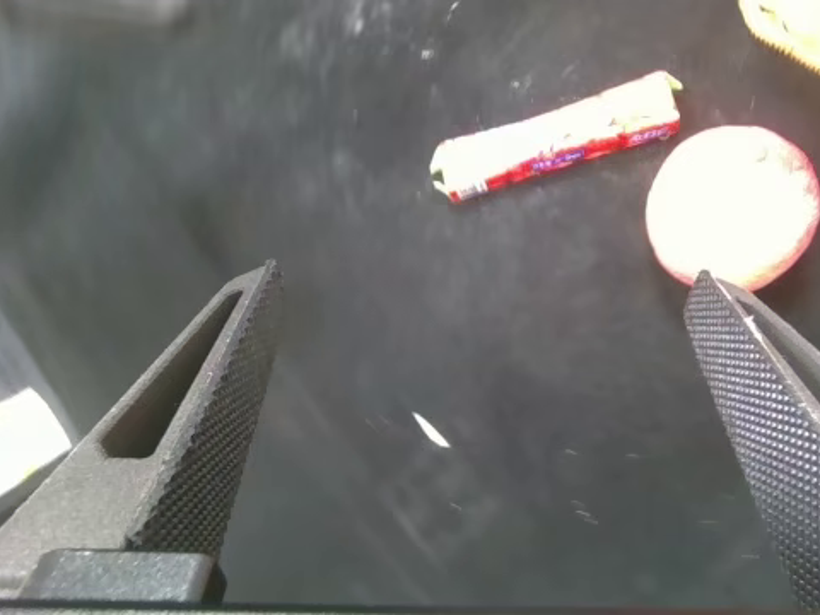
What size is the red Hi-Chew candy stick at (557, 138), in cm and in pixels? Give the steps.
True size ~ 13.7 cm
Opposite edges: (432, 179), (674, 100)
Size in the image = sqrt((674 - 432)**2 + (179 - 100)**2) = 255 px
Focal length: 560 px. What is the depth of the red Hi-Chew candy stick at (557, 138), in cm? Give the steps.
Depth = focal length * true size / size in the image = 560 * 13.7 / 255 = 30.1 cm
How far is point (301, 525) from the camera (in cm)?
31.2
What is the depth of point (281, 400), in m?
0.33
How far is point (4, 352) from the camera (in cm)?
46.2
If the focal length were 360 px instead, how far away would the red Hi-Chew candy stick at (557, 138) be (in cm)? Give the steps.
Depth = focal length * true size / size in the image = 360 * 13.7 / 255 = 19.3 cm
